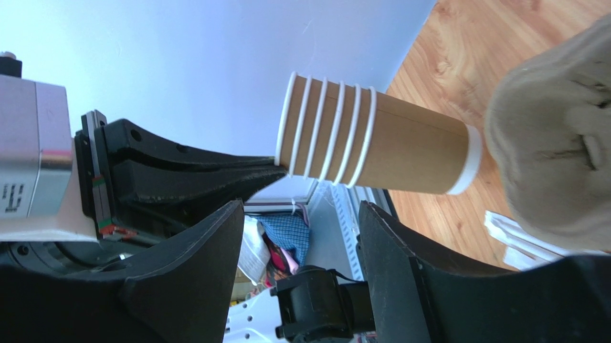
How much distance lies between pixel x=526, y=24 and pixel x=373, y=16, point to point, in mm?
about 208 mm
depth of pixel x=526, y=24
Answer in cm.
about 24.3 cm
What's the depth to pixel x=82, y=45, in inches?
about 15.1 in
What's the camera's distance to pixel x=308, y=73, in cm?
about 47.2 cm
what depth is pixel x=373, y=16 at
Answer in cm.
about 41.1 cm
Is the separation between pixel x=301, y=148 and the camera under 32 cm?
yes
